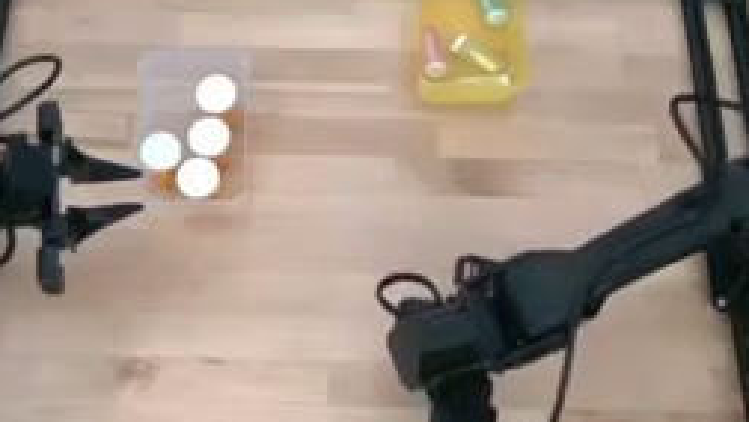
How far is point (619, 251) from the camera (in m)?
0.724
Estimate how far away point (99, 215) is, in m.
0.894
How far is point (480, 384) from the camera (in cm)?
91.6
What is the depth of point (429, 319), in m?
0.814
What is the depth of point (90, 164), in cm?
91.1
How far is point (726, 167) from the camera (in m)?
0.679
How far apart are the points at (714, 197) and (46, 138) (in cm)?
60.6
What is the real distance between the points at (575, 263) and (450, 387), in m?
0.241
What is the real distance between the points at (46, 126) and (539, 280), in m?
0.477
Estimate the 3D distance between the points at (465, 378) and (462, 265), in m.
0.111
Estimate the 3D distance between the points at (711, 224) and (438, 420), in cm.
33.9
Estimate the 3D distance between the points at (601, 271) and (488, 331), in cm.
11.4
